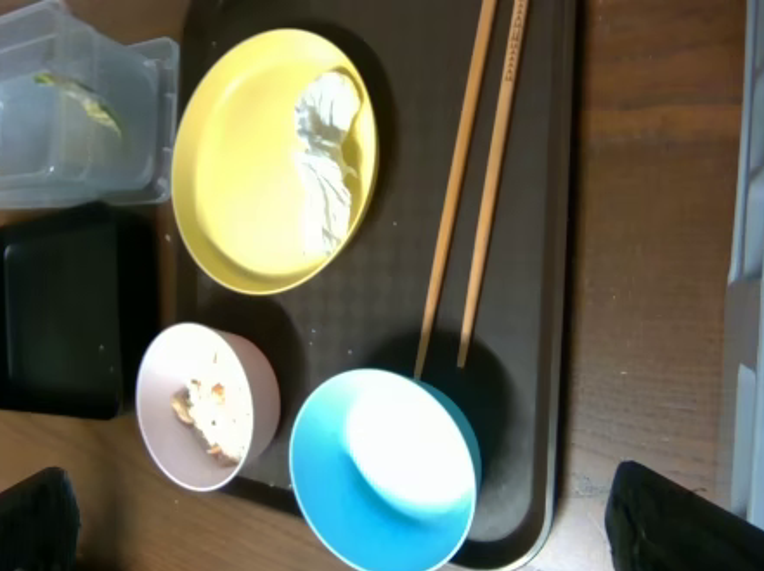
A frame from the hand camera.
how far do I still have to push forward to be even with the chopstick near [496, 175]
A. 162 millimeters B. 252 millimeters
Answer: B. 252 millimeters
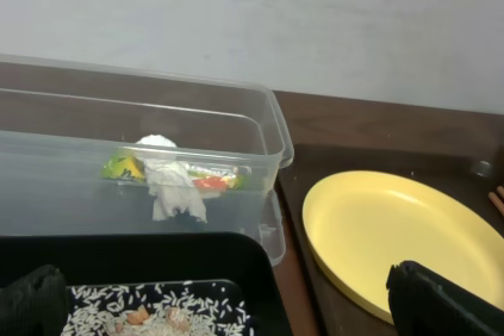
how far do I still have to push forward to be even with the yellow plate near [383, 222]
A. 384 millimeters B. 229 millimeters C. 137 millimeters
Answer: B. 229 millimeters
